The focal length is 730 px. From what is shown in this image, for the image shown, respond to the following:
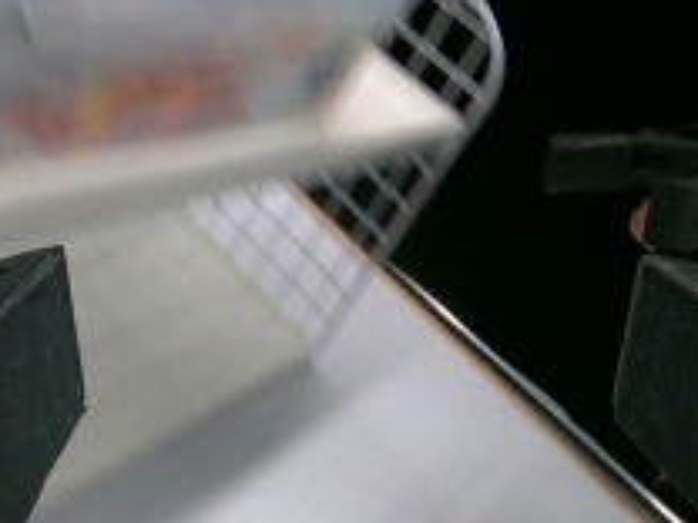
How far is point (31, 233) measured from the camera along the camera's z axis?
0.197 m

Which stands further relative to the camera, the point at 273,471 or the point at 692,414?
the point at 273,471

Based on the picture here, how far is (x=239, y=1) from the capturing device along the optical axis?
0.686ft

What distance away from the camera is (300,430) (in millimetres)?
448

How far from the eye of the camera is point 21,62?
0.172 metres

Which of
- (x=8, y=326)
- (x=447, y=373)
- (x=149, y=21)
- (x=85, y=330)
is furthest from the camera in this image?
(x=447, y=373)

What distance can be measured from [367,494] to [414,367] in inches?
5.51

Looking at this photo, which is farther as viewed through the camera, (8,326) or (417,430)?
(417,430)

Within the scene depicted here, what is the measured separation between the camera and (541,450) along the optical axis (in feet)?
1.834

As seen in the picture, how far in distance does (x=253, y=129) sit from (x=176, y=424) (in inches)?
7.70

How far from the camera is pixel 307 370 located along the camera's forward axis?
493 mm

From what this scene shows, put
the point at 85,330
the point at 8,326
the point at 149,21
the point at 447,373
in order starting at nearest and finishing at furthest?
the point at 8,326 → the point at 149,21 → the point at 85,330 → the point at 447,373

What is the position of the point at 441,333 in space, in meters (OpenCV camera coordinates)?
(0.076, 0.061, 0.611)

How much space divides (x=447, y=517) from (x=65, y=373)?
400mm

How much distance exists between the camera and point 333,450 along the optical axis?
17.70 inches

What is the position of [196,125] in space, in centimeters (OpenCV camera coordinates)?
(-5.0, -4.4, 24.0)

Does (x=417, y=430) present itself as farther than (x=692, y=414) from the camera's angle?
Yes

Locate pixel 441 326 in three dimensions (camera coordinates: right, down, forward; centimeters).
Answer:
(7.7, 5.6, 62.2)

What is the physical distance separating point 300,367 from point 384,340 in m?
0.095

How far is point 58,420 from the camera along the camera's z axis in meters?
0.096

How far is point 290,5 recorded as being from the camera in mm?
228

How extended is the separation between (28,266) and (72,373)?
0.017 m

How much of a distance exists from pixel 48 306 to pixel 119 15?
111 mm
